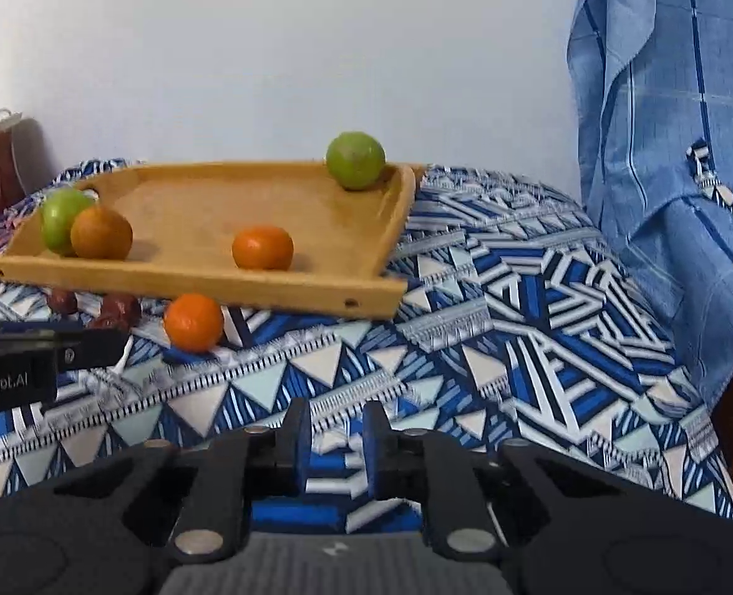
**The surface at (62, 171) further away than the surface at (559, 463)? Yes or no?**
yes

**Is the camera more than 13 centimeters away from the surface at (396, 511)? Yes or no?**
yes

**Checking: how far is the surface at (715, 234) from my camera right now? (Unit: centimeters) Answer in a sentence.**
In this image, the depth of the surface at (715, 234) is roughly 32.4 centimeters.

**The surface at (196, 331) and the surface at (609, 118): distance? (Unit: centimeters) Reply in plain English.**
Straight-line distance, the surface at (196, 331) to the surface at (609, 118): 51.1 centimeters.

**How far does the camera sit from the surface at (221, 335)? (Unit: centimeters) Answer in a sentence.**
The distance between the camera and the surface at (221, 335) comes out to 27.2 centimeters.

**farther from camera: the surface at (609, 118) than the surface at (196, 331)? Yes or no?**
yes

